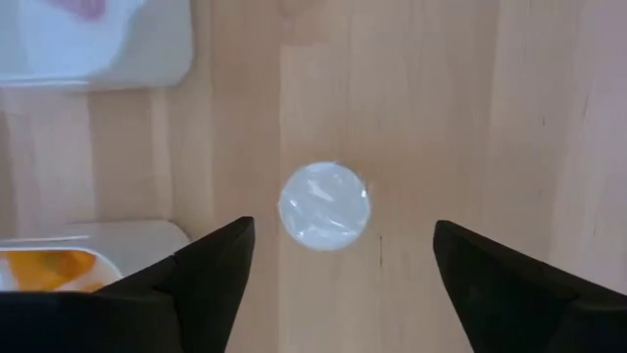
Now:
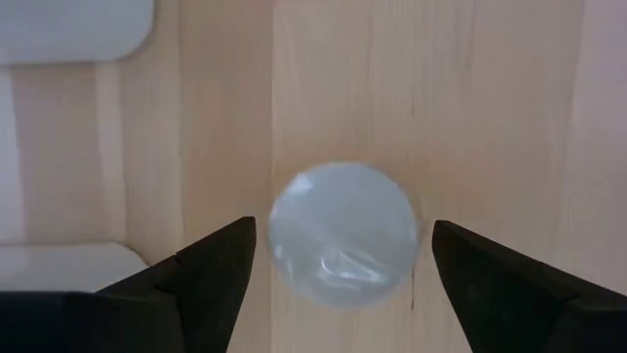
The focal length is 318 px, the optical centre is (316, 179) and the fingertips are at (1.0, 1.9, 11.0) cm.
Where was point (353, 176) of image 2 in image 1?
[333, 172]
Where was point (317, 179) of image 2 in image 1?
[310, 174]
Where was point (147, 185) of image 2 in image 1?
[188, 179]
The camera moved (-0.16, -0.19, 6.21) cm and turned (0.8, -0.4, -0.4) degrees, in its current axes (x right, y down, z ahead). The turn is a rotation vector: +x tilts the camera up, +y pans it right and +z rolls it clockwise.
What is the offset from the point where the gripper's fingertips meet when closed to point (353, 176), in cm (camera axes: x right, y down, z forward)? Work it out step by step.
Match in image 1: (333, 172)
Lens distortion: small
With the camera's turn undone = (333, 172) rotated by (-0.8, 0.4, 0.4) degrees = (335, 177)
Shift in x = 335 - 353 = -18 px
Pixels from centre = 335 - 316 = 19 px
Depth = (focal length * move right - pixels from centre * move ahead) / shift = (318 * (-0.16) - 19 * 6.21) / (-18) = (-50.88 - 117.99) / (-18) = -168.87 / (-18) = 9.4 cm
Right of the camera = (x - centre x) * depth / focal length = (353 - 316) * 9.4 / 318 = 1.1 cm
Down from the camera = (y - centre y) * depth / focal length = (176 - 179) * 9.4 / 318 = -0.1 cm
Offset = (right, down, depth) - fingertips = (1.1, -0.1, 9.4) - (1.0, 1.9, 11.0) = (0.1, -2.0, -1.6) cm
Would the fingertips close on that exact spot? no
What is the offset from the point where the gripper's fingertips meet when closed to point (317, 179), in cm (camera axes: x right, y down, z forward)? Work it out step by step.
Match in image 1: (310, 174)
Lens distortion: small
With the camera's turn undone = (310, 174) rotated by (-0.8, 0.4, 0.4) degrees = (312, 178)
Shift in x = 312 - 317 = -5 px, too small to triangulate
Estimated depth: about 9.1 cm
Right of the camera = (x - centre x) * depth / focal length = (317 - 316) * 9.1 / 318 = 0.0 cm
Down from the camera = (y - centre y) * depth / focal length = (179 - 179) * 9.1 / 318 = 0.0 cm
Offset = (right, down, depth) - fingertips = (0.0, 0.0, 9.1) - (1.0, 1.9, 11.0) = (-1.0, -1.9, -1.9) cm
Would the fingertips close on that exact spot? no
